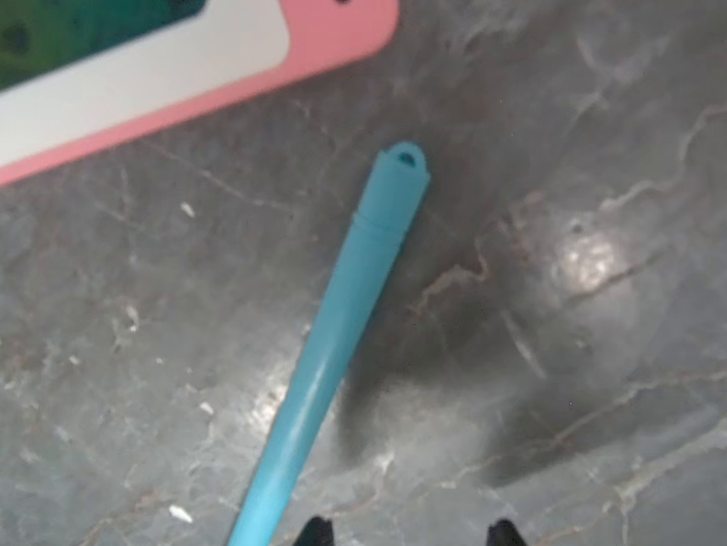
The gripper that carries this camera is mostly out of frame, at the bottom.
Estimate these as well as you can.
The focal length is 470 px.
How far is the fingertip position from the blue stylus at (395, 186)? In metres, please. Format: JSON
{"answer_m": 0.067}
